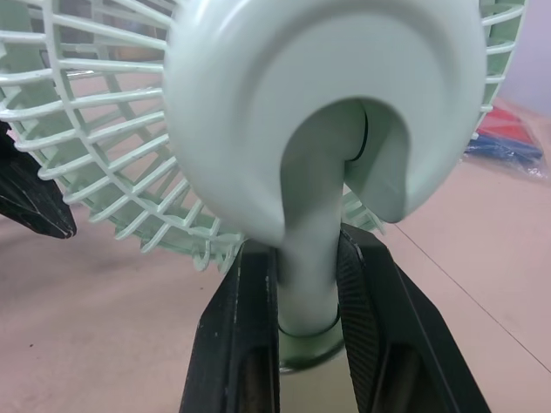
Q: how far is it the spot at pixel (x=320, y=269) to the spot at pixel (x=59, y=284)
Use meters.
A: about 0.218 m
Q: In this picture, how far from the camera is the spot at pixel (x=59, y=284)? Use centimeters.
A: about 23.0 cm
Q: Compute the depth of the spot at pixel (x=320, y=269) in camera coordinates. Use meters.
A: about 0.084 m
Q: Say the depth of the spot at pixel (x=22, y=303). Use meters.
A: about 0.217 m
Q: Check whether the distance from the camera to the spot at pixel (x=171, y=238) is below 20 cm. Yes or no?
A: yes
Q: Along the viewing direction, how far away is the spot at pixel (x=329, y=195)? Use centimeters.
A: about 7.3 cm
